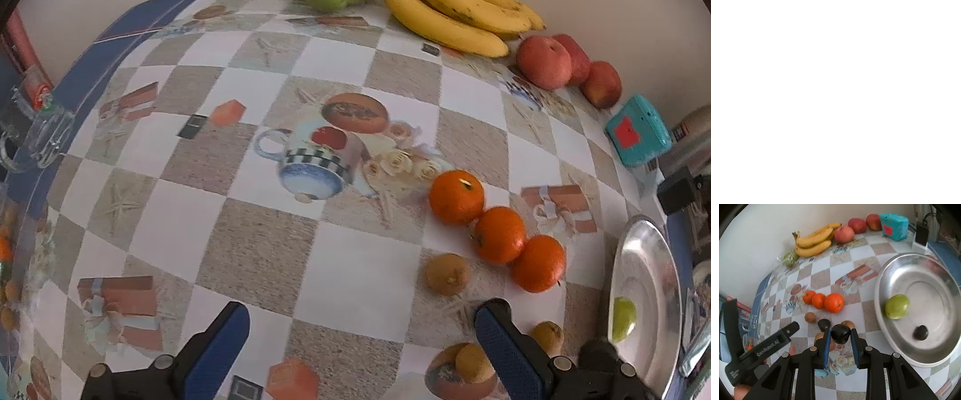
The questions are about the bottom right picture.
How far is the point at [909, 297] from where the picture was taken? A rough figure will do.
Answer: 15 cm
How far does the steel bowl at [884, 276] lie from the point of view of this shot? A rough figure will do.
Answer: 15 cm
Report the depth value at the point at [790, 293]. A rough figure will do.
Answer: 29 cm
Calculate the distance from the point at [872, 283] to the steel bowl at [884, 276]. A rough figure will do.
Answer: 4 cm
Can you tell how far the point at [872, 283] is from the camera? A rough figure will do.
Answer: 19 cm
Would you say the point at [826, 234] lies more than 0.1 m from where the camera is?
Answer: Yes
